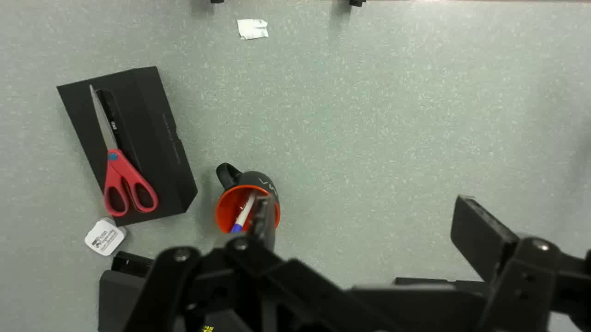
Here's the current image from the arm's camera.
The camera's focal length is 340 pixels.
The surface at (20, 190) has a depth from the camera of 53.9cm.
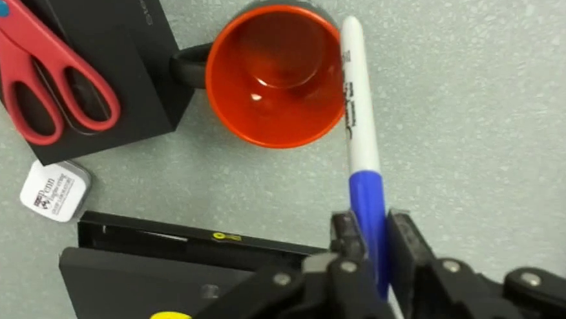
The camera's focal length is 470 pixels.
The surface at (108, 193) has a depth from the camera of 43.3cm.
